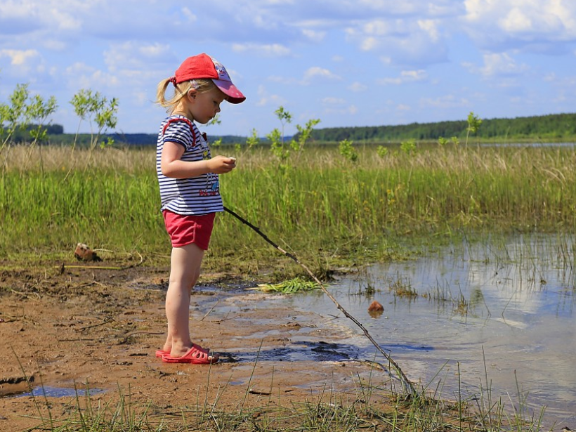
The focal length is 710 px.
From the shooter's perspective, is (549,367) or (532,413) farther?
(549,367)

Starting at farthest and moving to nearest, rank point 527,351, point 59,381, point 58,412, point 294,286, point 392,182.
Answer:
point 392,182
point 294,286
point 527,351
point 59,381
point 58,412

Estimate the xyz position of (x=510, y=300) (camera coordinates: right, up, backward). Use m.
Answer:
(1.86, -0.70, -5.97)

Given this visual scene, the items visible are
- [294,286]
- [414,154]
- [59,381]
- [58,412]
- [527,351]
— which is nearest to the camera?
[58,412]

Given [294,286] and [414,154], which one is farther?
[414,154]

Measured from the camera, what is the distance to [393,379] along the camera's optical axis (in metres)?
3.80

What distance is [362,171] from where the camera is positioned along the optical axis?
488 inches

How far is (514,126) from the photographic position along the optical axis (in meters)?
75.2

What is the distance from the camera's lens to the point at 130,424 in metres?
2.78

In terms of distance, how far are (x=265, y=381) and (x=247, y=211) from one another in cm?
580

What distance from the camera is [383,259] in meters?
7.92

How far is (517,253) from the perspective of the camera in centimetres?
806

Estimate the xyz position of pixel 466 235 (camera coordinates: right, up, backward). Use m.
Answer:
(2.36, -0.26, -9.47)

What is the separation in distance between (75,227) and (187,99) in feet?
18.5

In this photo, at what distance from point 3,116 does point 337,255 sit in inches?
249

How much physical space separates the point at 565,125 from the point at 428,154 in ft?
192

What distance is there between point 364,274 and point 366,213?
124 inches

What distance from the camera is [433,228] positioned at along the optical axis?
1010 cm

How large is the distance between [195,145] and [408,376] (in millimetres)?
1819

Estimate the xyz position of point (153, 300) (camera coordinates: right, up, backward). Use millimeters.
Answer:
(-1135, -711, -6012)

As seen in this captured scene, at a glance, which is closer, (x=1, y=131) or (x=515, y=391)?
(x=515, y=391)

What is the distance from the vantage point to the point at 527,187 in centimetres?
1153

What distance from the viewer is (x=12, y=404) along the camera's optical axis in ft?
11.0
